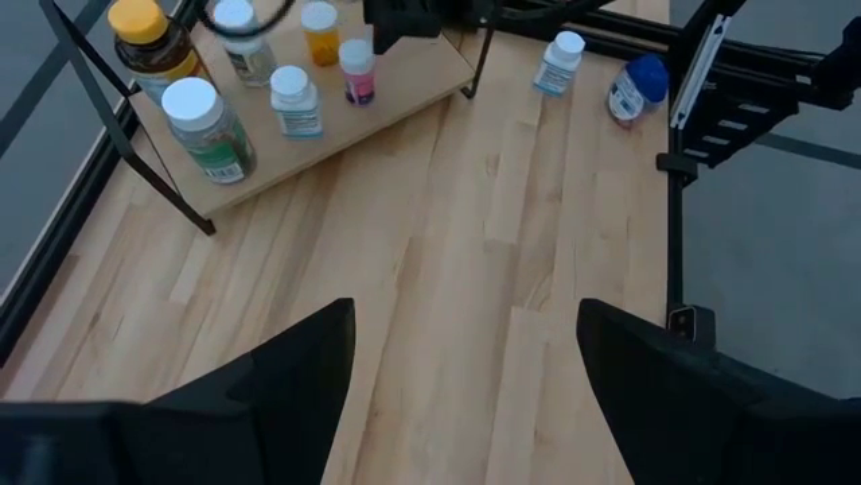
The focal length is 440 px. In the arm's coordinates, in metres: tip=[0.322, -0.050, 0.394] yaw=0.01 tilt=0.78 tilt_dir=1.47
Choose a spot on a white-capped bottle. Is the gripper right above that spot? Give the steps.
White-capped bottle: at (293, 89)
Going straight down, the gripper lands at: (407, 415)
Offset right in the picture ≈ -0.133 m
Offset up in the picture ≈ 0.314 m
Picture right, in the arm's axes = (cos(yaw), sin(yaw)) = (cos(0.01), sin(0.01)) = (1.000, 0.010)
Picture up, in the arm's axes = (-sin(yaw), cos(yaw)) = (-0.010, 1.000)
Move = offset right · picture right + offset up · picture up = -0.133 · (1.000, 0.010) + 0.314 · (-0.010, 1.000) = (-0.136, 0.313) m
Target = tip + move = (0.322, -0.050) + (-0.136, 0.313) = (0.186, 0.263) m
Length of the move = √((-0.136)² + 0.313²) = 0.341 m
Lined up (within 0.02 m)? 0.341 ≥ 0.02, so no
